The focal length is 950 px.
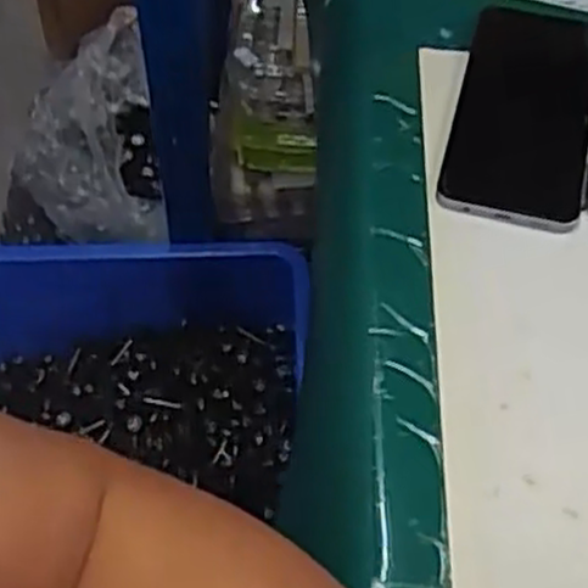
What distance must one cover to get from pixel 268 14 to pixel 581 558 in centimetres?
64.5

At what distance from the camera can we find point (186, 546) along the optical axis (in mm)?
340

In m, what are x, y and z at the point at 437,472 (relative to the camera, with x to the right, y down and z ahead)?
(0.061, 0.075, 0.407)

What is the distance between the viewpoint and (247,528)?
354mm

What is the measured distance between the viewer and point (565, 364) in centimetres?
43.7

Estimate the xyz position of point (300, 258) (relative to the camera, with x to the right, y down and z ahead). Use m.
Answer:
(0.007, -0.039, 1.048)

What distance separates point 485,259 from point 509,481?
115 mm

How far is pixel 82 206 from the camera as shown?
1.19 m

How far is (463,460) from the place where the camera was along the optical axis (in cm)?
40.8

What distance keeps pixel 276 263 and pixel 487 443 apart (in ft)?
2.04

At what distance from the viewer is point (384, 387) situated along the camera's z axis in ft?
1.42

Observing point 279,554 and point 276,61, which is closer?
point 279,554

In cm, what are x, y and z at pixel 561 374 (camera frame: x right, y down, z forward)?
(12.3, 3.6, 43.6)

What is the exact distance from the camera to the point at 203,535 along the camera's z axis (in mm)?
346

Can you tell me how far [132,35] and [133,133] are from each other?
136 millimetres

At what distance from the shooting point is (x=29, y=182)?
3.925ft

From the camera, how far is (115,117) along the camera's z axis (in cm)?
128.3

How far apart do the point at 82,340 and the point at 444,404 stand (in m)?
0.77

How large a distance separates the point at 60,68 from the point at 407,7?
80.8 cm
